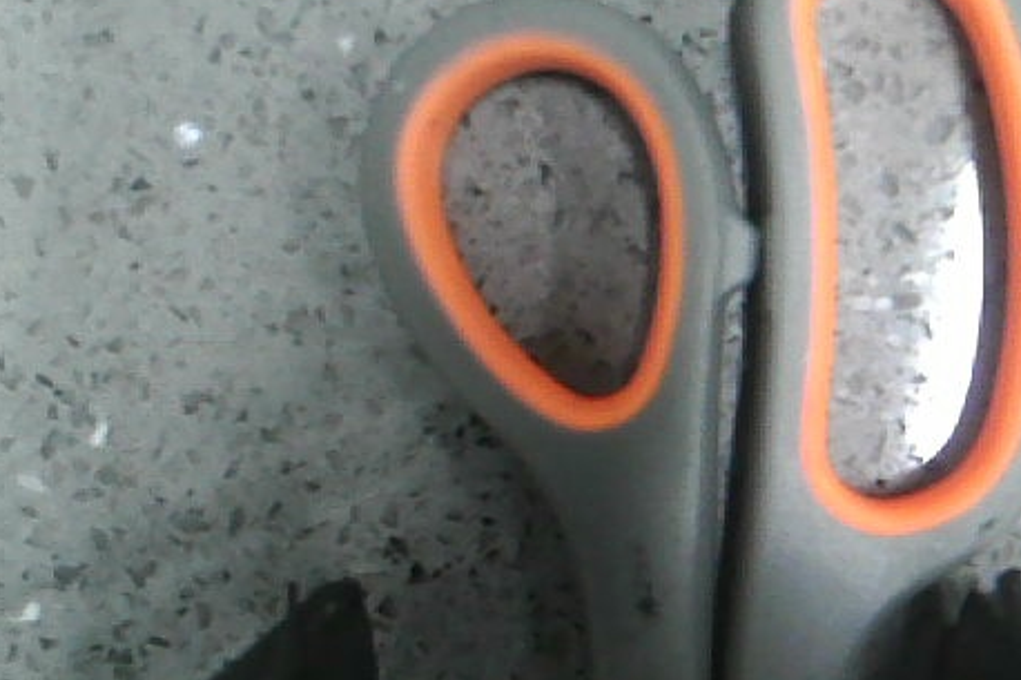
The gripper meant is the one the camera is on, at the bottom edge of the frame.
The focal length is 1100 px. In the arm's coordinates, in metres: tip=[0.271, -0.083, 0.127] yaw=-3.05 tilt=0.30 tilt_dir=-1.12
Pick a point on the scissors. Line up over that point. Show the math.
Scissors: at (732, 623)
Where the gripper would land: (664, 657)
Offset right in the picture ≈ 0.007 m
Offset up in the picture ≈ 0.003 m
Picture right, in the arm's axes = (cos(yaw), sin(yaw)) = (cos(-3.05), sin(-3.05)) = (-0.996, -0.091)
Picture up, in the arm's axes = (-sin(yaw), cos(yaw)) = (0.091, -0.996)
Move = offset right × picture right + offset up × picture up = 0.007 × (-0.996, -0.091) + 0.003 × (0.091, -0.996) = (-0.007, -0.004) m
New position = tip + move = (0.271, -0.083) + (-0.007, -0.004) = (0.264, -0.087) m
Length of the move = √((-0.007)² + (-0.004)²) = 0.008 m
Lined up to begin with (within 0.02 m)? 0.008 < 0.02, so yes
